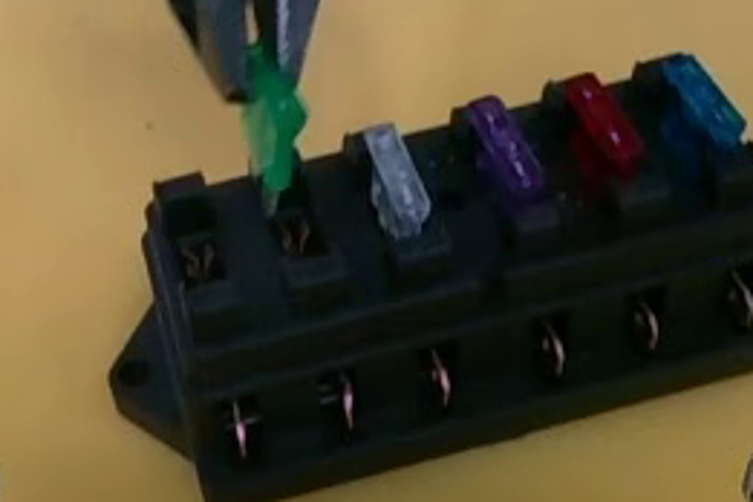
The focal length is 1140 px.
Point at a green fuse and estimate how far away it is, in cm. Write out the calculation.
Pixel: (272, 113)
Opposite edges: (275, 64), (275, 200)
Size in the image = 200 - 64 = 136 px
Physical size ~ 2.0 cm
Depth = focal length * physical size / size in the image = 1140 * 2.0 / 136 = 16.8 cm
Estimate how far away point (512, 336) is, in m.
0.167
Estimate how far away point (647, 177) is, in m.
0.163
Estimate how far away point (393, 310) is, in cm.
16.1
